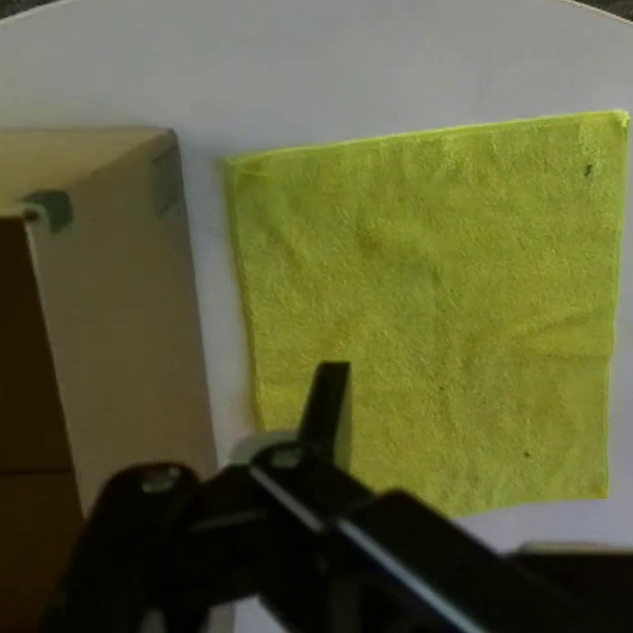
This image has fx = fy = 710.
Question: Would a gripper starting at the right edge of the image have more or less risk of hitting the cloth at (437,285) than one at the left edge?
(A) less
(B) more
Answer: B

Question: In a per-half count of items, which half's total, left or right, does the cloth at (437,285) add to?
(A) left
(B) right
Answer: B

